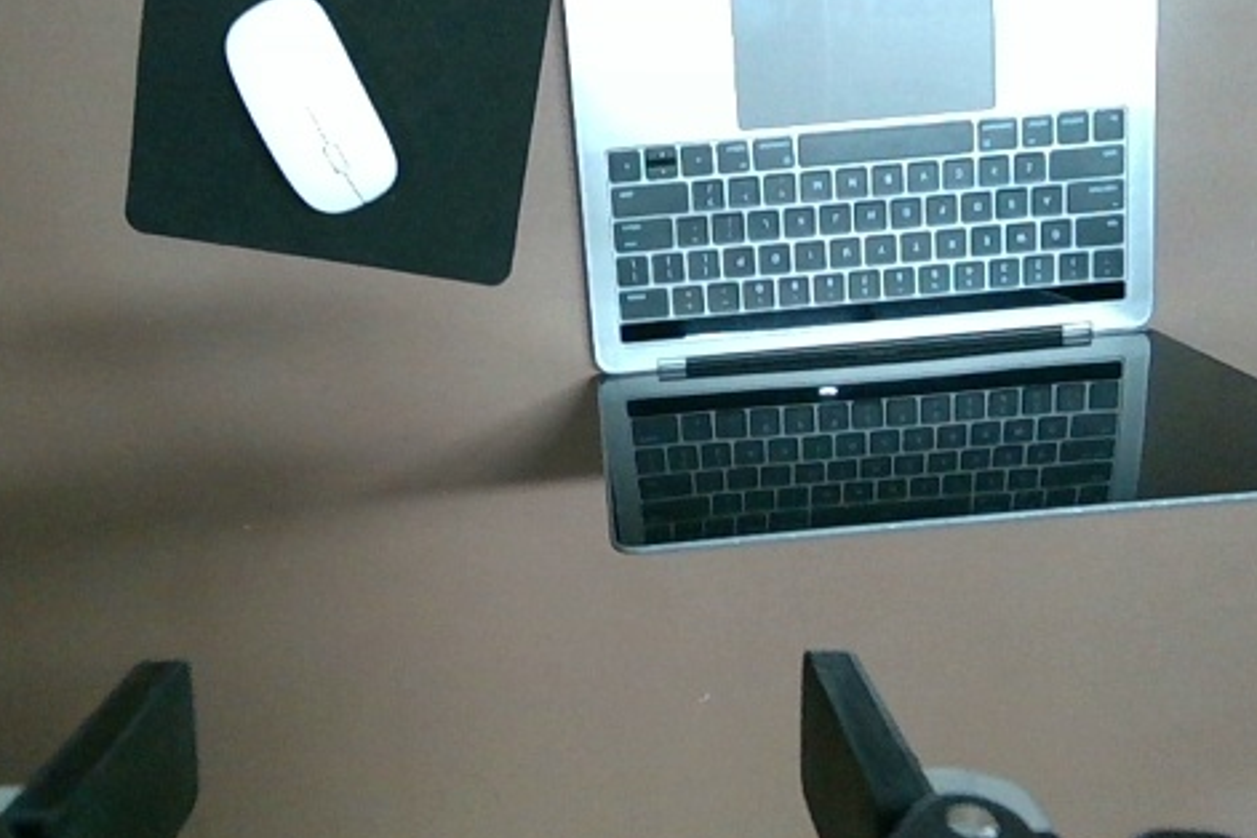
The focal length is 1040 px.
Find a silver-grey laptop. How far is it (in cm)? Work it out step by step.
Location: (860, 156)
Opposite edges: (580, 176), (1155, 129)
Span in pixels = √((1155 − 580)² + (176 − 129)²) = 577 px
True span ≈ 30.1 cm
Depth = focal length × true span / span in pixels = 1040 × 30.1 / 577 = 54.3 cm
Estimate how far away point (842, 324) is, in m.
0.554
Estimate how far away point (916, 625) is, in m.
0.587
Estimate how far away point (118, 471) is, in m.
0.569
